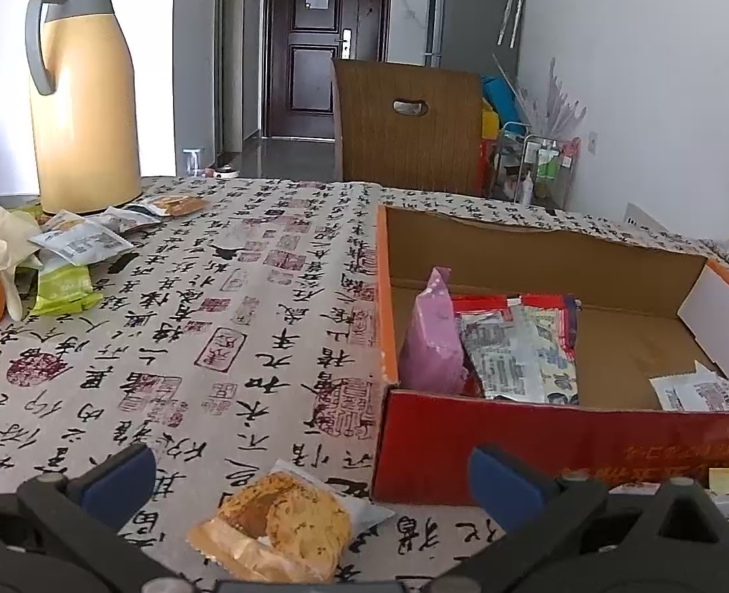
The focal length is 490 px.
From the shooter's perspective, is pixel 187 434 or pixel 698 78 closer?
pixel 187 434

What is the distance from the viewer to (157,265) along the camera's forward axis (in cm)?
40.8

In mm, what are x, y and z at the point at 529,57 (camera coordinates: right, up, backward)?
(980, 1386, -2513)

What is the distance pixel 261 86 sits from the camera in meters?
4.221

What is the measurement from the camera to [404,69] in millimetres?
1111

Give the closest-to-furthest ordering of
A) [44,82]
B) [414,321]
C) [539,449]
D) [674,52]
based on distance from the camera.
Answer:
1. [539,449]
2. [414,321]
3. [44,82]
4. [674,52]

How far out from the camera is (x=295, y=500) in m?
0.180

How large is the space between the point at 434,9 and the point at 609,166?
1638 mm

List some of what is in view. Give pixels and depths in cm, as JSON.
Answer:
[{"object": "wrapped cookie packet", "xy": [280, 522], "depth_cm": 17.1}, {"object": "tablecloth", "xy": [204, 348], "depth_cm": 30.8}, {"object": "tall yellow thermos jug", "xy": [83, 91], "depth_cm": 45.6}, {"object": "white sachet", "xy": [704, 394], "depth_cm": 26.7}, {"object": "pink packet", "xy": [431, 341], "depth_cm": 21.4}]

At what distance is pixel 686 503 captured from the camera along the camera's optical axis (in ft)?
0.246

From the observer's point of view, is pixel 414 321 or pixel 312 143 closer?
pixel 414 321

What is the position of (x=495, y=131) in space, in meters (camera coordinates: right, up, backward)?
(0.709, 0.875, -2.464)

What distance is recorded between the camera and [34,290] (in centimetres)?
34.9

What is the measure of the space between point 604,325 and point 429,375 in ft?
0.834

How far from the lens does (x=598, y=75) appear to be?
1.694m

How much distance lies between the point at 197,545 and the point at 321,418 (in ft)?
0.355

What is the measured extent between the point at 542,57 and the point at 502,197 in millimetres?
903

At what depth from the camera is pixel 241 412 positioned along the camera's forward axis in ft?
0.852
